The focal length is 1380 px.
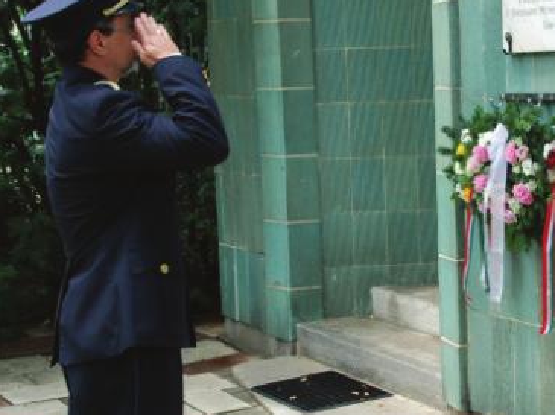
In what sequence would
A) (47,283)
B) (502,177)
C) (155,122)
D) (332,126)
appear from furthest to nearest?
(47,283) > (332,126) > (502,177) > (155,122)

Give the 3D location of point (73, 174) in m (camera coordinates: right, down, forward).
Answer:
(-0.53, -0.09, 3.70)

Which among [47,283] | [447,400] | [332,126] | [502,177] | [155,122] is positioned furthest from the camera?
[47,283]

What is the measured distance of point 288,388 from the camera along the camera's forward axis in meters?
6.56

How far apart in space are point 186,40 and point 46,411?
2948 millimetres

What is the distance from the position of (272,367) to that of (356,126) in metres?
1.30

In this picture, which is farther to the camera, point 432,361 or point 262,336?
point 262,336

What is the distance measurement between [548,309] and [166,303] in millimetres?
1667

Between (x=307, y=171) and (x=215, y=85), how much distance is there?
1.01 meters

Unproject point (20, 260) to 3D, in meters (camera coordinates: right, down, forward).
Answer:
(-1.59, 0.33, 8.74)

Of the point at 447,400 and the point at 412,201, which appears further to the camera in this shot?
the point at 412,201

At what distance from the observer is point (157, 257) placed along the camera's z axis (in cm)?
372

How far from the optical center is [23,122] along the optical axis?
30.1 feet

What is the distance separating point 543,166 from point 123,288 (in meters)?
1.71

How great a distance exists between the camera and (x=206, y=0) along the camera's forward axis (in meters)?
8.29

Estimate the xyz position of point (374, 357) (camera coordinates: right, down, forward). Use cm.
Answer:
(45, 71, 643)

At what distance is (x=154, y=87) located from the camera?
29.0ft

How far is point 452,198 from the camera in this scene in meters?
5.41

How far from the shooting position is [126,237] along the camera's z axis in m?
3.71

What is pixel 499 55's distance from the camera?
515 centimetres

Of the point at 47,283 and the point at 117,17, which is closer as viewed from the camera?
the point at 117,17

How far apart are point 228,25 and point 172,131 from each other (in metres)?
4.01

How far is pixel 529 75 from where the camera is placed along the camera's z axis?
498cm
